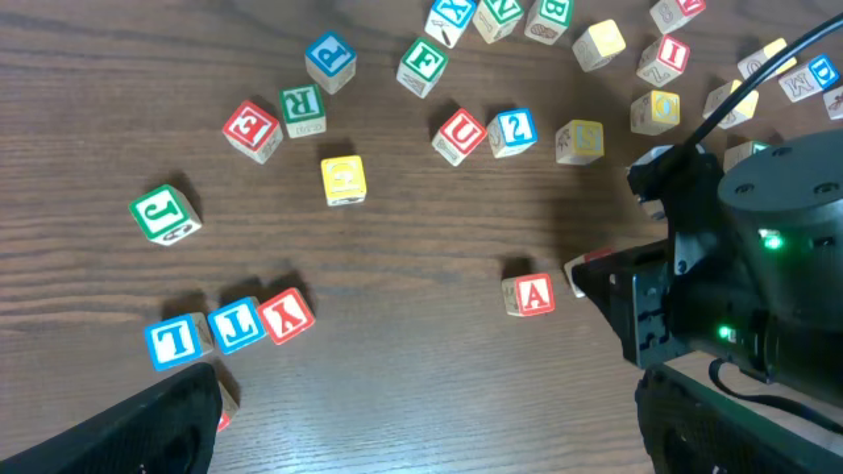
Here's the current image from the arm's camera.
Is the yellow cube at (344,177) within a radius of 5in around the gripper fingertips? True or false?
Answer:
False
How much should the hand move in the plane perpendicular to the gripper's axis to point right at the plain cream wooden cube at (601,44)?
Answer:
Move 6.3in to the right and 2.4in up to align with the plain cream wooden cube at (601,44).
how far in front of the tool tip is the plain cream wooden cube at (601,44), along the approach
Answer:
The plain cream wooden cube at (601,44): 13.8in.
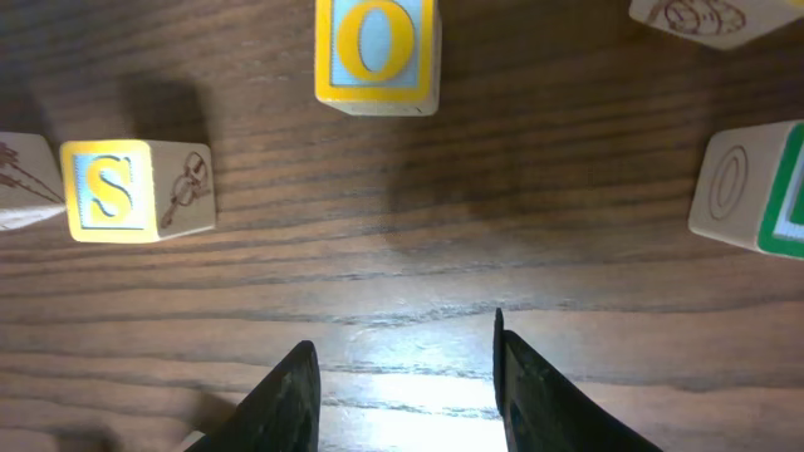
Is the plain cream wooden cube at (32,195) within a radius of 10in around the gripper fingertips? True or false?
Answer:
True
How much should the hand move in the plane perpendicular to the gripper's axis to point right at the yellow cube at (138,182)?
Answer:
Move 3.0in to the left and 1.3in up to align with the yellow cube at (138,182).
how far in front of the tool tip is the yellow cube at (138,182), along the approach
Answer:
The yellow cube at (138,182): 1.5in.
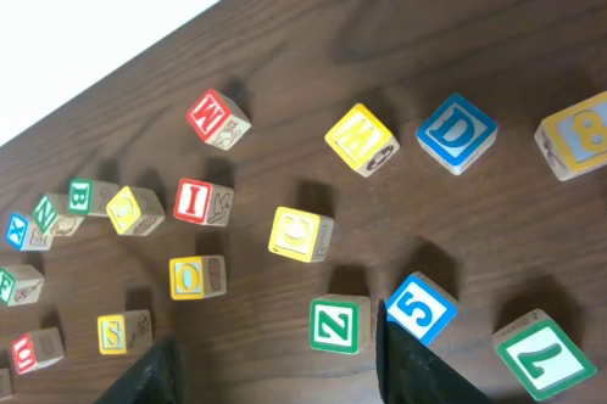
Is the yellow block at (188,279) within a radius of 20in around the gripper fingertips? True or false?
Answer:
True
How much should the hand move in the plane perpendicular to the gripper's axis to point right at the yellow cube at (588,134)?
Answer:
Move 5.9in to the right and 1.2in up to align with the yellow cube at (588,134).
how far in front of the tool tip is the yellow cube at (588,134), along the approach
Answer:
The yellow cube at (588,134): 4.5in.
